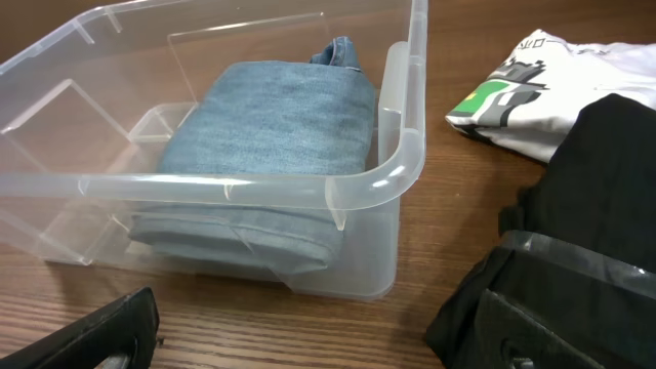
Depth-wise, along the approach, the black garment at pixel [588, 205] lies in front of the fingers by 86 mm.
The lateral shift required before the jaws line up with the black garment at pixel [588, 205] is 142 mm right.
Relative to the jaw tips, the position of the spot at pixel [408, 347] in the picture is lower.
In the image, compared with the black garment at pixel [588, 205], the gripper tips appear lower.
